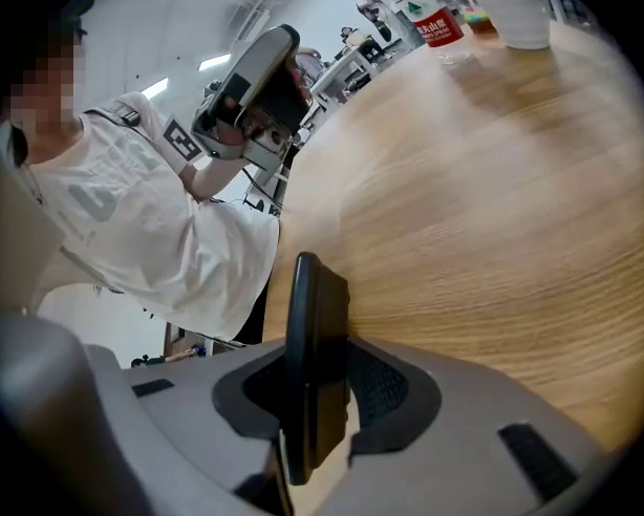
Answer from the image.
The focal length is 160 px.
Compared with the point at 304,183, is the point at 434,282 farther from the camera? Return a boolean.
false
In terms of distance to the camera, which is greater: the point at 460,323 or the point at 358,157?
point at 358,157
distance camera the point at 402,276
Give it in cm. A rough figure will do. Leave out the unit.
14
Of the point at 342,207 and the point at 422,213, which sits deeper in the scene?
point at 342,207
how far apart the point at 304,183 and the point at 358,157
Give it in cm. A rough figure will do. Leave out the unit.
17
